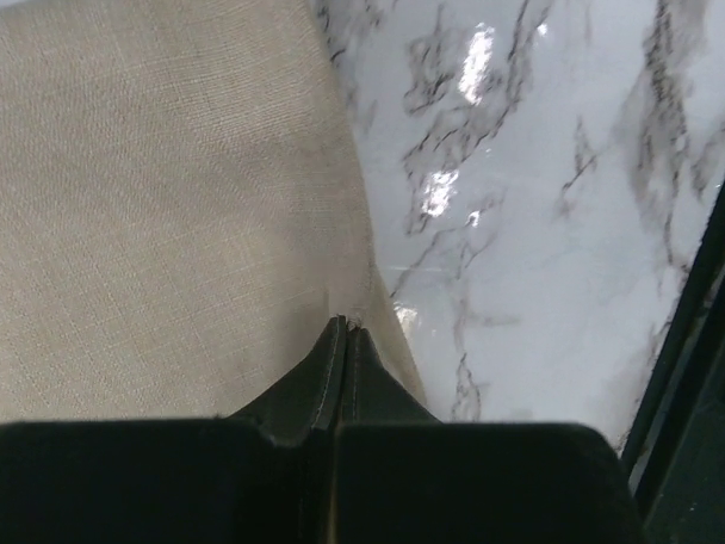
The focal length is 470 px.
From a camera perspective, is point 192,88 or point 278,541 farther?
point 192,88

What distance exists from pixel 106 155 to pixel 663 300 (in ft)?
0.692

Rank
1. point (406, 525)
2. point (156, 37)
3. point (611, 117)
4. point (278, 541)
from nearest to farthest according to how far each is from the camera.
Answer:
1. point (406, 525)
2. point (278, 541)
3. point (156, 37)
4. point (611, 117)

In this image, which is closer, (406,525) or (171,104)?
(406,525)

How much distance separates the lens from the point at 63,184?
0.148 m

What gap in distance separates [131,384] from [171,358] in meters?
0.016

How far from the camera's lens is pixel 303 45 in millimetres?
151

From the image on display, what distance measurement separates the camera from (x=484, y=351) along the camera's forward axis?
178 mm

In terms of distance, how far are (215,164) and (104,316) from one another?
0.208 ft

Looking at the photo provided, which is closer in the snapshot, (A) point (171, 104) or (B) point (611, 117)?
(A) point (171, 104)

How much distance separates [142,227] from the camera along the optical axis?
15.4cm

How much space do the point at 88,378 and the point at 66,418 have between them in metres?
0.017

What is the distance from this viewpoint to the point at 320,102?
0.155 m

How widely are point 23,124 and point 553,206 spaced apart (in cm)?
17.8

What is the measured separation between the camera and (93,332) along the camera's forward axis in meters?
0.157

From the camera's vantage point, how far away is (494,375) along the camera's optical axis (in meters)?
0.180

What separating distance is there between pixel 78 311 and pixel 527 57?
17.6 centimetres

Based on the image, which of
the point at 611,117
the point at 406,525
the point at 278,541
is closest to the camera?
the point at 406,525

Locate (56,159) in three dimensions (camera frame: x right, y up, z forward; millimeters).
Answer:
(-95, 35, 147)

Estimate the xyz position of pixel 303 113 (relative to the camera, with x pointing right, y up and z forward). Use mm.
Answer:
(-19, 52, 155)

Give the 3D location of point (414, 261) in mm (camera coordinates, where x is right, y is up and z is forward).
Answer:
(19, 4, 169)

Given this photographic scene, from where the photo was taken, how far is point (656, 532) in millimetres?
204

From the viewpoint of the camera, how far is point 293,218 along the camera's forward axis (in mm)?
161
